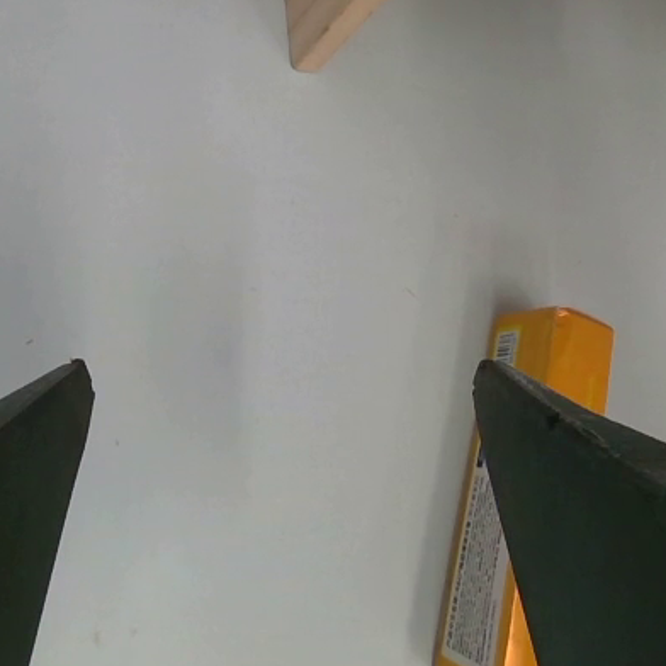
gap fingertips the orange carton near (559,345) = 0.22 m
